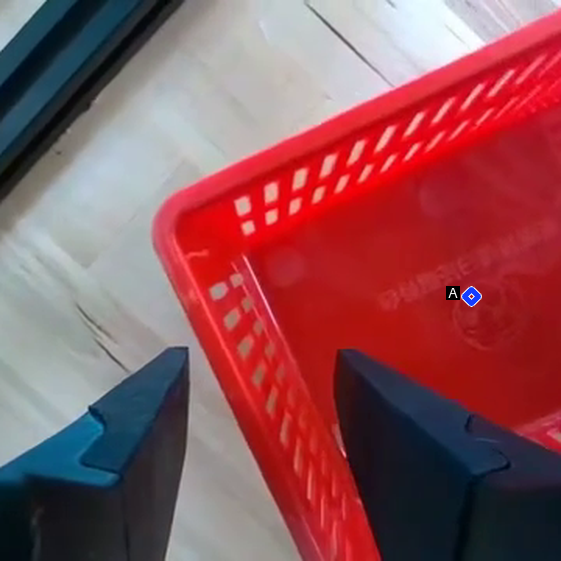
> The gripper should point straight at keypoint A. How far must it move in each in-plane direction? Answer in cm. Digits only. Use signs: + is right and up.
+6, +0
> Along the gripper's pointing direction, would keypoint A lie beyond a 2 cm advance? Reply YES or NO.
YES
